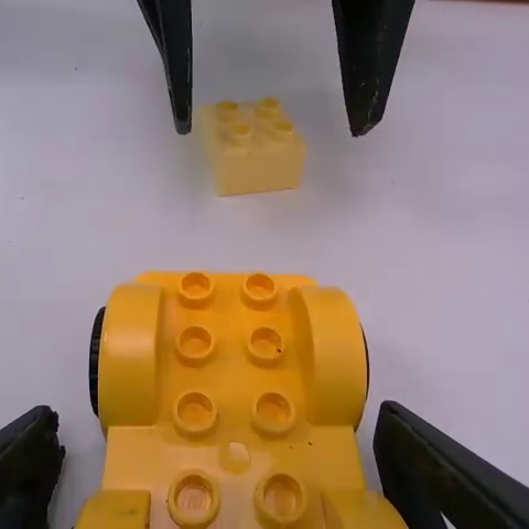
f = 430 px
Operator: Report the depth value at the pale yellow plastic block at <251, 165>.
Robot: 162 millimeters
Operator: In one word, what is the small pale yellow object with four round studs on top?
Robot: Block
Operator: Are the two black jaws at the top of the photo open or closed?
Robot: The jaws are open.
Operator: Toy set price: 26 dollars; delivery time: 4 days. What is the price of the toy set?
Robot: The toy set costs 26 dollars.
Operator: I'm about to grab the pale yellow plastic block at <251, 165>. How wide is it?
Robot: 37 millimeters
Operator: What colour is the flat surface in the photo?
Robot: White or pale grey
